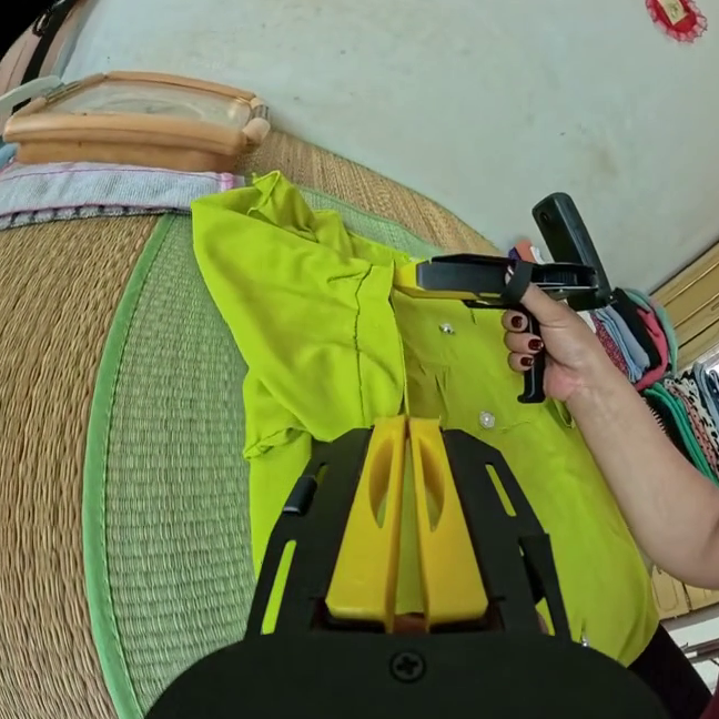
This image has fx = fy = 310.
**Of the two, pixel column 578, row 597 and pixel column 404, row 225, which is closest to the camera? Answer in a sentence.**
Pixel column 578, row 597 is closest.

**Which of these is closer to the viewer: pixel column 549, row 476 or pixel column 238, row 488? Answer in a sentence.**
Pretty sure it's pixel column 238, row 488.

**quick q: pixel column 321, row 306 under 17 cm from the cam?**
Nope.

**the camera and pixel column 246, row 502 less than 8.8 cm apart?**
Nope.

